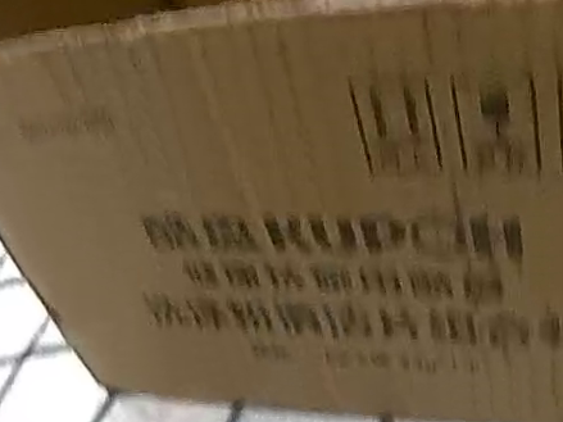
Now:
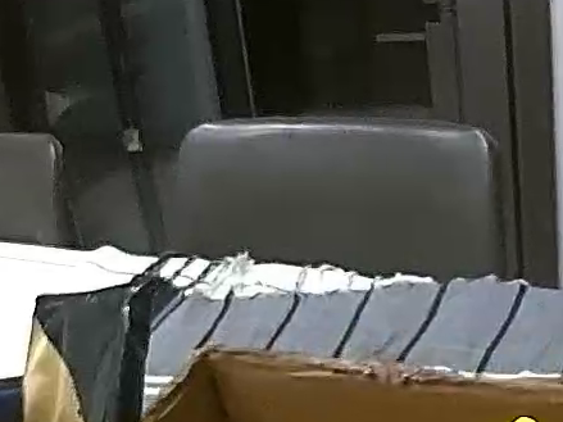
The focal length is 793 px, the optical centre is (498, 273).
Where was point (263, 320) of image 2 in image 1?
out of view
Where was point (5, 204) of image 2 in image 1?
out of view
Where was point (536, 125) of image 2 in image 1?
out of view
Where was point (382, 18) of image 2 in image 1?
out of view
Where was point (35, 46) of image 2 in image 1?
out of view
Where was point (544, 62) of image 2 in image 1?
out of view
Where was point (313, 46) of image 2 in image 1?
out of view
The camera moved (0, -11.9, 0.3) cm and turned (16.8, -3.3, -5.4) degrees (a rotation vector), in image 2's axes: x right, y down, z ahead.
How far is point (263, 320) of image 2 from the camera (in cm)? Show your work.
Match in image 1: out of view, so can't triangulate
Estimated depth ≈ 63.3 cm
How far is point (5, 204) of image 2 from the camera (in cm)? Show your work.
Match in image 1: out of view, so can't triangulate
Estimated depth ≈ 84.0 cm
